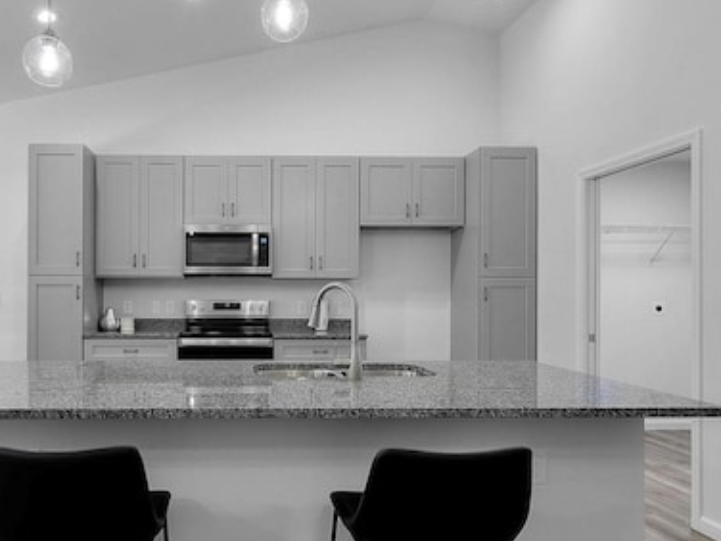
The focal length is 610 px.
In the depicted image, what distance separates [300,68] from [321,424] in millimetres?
3819

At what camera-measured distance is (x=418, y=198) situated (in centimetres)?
484

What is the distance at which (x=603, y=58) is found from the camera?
4.04 metres

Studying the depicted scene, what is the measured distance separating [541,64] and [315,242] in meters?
2.06

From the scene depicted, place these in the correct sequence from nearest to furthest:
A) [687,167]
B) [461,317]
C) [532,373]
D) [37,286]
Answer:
1. [532,373]
2. [37,286]
3. [461,317]
4. [687,167]

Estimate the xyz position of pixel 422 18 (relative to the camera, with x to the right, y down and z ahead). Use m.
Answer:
(0.48, -2.06, 5.23)

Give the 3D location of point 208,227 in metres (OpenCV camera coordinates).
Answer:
(-1.15, -0.32, 4.49)

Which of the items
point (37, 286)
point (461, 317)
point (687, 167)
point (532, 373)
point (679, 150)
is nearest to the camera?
point (532, 373)

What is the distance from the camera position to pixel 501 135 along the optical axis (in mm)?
5280

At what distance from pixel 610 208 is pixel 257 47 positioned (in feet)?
11.6

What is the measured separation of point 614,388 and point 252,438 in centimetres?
118

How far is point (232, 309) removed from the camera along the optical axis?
482cm

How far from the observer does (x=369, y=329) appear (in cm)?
508

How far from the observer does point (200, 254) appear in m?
4.49

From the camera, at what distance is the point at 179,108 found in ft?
16.0

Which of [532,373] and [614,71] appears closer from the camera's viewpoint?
[532,373]

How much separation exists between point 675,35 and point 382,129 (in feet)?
7.24

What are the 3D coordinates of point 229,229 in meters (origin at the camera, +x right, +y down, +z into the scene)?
(-0.99, -0.31, 4.50)

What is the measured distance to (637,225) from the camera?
6.08m

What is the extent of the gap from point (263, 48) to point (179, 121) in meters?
0.90

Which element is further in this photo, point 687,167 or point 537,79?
point 687,167

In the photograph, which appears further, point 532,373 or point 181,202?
point 181,202

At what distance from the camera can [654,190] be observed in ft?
20.1
